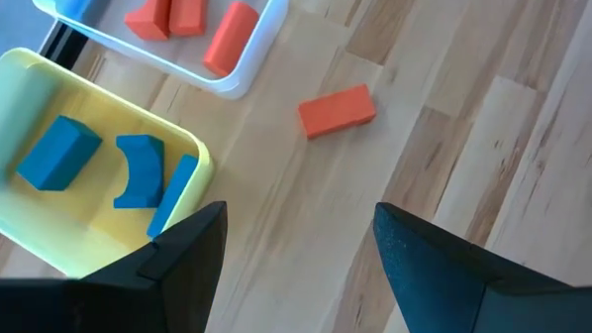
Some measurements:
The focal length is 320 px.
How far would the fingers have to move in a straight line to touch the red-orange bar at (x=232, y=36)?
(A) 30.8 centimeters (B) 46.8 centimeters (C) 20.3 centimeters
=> (C) 20.3 centimeters
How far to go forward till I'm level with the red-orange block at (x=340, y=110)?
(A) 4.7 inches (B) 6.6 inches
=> (B) 6.6 inches
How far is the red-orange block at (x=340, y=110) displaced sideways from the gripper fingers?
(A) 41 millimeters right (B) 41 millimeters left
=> (A) 41 millimeters right
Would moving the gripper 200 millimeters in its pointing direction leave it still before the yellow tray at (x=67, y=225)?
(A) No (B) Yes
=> (A) No
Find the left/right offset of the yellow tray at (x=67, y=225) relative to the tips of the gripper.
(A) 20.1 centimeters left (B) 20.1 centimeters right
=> (A) 20.1 centimeters left
